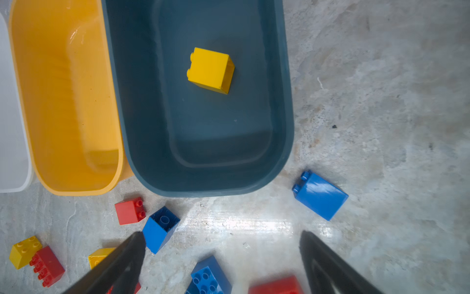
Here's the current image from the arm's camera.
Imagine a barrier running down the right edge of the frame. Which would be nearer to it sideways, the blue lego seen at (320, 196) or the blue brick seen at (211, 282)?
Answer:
the blue lego
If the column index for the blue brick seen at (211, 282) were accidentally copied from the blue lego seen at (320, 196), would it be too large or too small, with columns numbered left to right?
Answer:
too large
